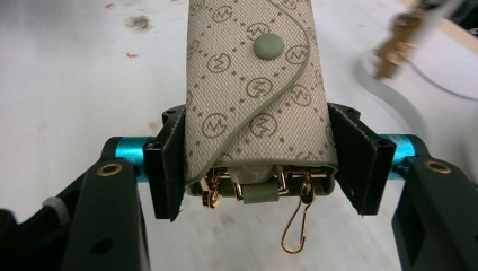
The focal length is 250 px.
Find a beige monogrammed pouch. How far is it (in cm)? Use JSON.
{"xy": [257, 123], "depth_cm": 8.7}
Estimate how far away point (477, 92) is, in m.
0.25
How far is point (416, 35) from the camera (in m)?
0.20
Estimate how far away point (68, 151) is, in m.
0.18
